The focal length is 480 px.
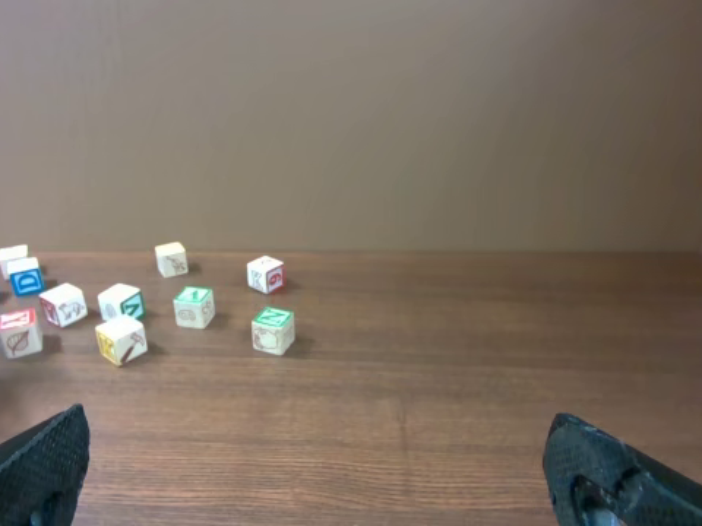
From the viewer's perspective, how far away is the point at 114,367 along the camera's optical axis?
39.9cm

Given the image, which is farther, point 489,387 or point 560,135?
point 560,135

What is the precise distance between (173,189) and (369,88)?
27.4 centimetres

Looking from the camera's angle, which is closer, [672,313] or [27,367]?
[27,367]

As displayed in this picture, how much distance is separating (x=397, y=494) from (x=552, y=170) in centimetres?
47.2

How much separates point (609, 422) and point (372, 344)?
0.20 m

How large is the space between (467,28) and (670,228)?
1.283 feet

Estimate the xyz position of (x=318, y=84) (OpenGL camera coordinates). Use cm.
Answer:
(-3.9, 21.0, -55.4)

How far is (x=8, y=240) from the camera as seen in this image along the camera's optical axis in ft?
1.98

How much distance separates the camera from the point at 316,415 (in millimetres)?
360

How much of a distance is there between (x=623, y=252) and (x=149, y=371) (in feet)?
2.02

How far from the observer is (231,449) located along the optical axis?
32.6cm

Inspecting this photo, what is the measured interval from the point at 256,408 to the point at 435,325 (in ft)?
0.66

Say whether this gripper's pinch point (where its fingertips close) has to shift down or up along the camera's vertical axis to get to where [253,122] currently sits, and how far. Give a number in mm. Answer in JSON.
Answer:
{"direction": "up", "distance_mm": 205}

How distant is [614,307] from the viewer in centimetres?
52.6

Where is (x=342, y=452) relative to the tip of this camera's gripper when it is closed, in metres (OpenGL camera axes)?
(0.001, -0.097, -0.234)

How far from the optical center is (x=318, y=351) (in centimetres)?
43.4

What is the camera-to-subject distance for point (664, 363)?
0.44 meters

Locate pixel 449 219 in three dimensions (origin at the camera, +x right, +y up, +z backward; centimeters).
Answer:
(12.9, 5.7, -63.9)

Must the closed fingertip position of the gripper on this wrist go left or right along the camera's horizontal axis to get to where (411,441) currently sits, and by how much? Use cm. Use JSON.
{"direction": "right", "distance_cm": 5.0}

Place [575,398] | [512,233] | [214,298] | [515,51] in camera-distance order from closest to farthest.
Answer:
[575,398] < [214,298] < [515,51] < [512,233]

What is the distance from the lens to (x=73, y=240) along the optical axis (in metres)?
0.61

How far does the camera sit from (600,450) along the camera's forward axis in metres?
0.08

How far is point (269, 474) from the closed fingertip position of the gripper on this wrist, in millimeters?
243

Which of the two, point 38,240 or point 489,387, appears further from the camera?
point 38,240

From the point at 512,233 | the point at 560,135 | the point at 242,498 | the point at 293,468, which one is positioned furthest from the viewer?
the point at 512,233

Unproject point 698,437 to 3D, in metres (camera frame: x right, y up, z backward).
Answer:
(0.250, -0.126, -0.359)
